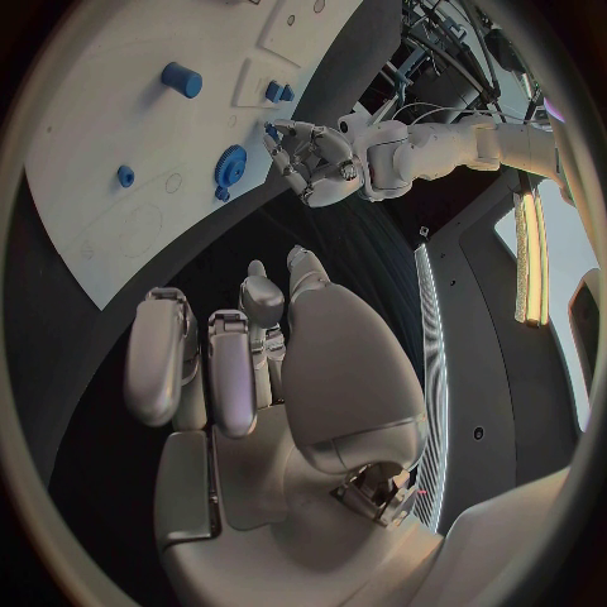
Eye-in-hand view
Query: Measure how much further back the point at (393, 272) is relative to the point at (220, 123).
Result: 150.8 centimeters
Query: Measure how much further back the point at (357, 244) is relative to the point at (209, 201).
Result: 105.7 centimeters
Query: Measure how much further back the point at (152, 266) is relative to the point at (214, 128).
Result: 6.0 centimeters
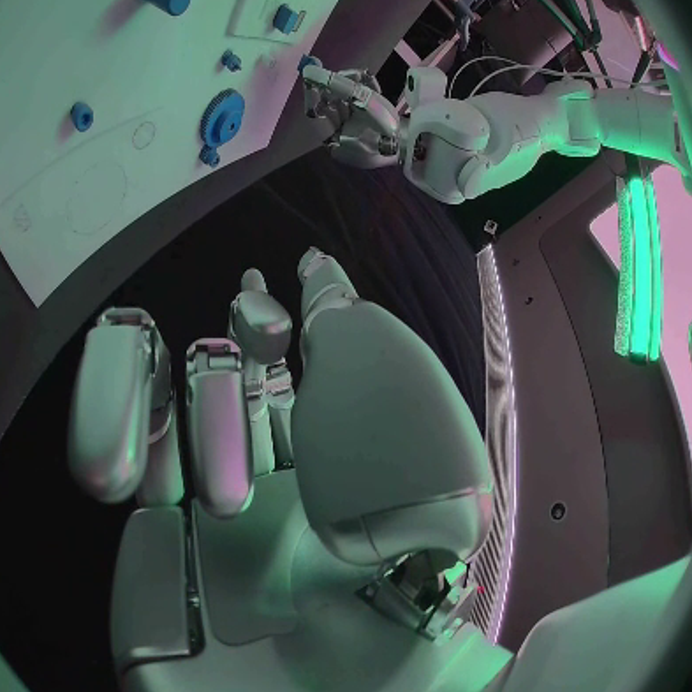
Query: Measure how much further back the point at (474, 333) is relative to the point at (412, 215).
Result: 34.8 centimeters
Query: Measure how much further back the point at (157, 233) is relative to the point at (171, 110).
Result: 11.3 centimeters
Query: Measure how much further back the point at (485, 291) is relative to the point at (131, 222).
Result: 225.8 centimeters
